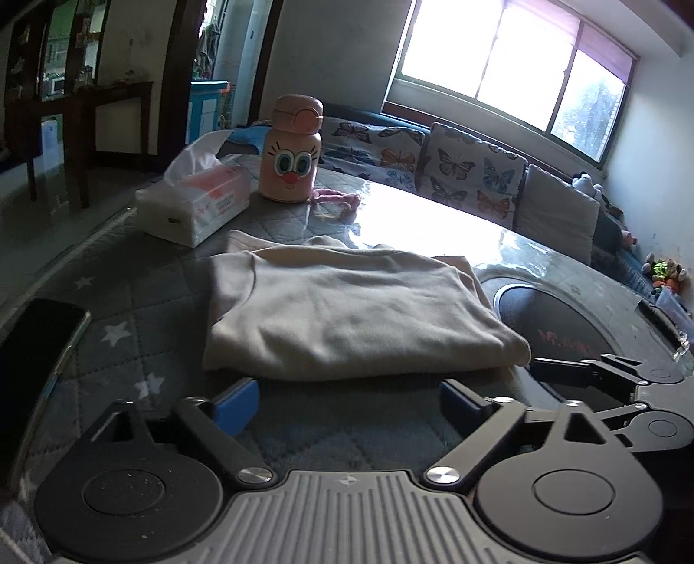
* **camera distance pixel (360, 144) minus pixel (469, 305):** 1.31 meters
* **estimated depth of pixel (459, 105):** 2.07 meters
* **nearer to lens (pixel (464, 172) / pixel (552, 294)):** Pixel (552, 294)
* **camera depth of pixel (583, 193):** 1.59 meters
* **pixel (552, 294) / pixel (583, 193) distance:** 1.80 meters
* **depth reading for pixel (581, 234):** 1.63 meters
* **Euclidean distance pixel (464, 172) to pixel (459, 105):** 0.97 meters
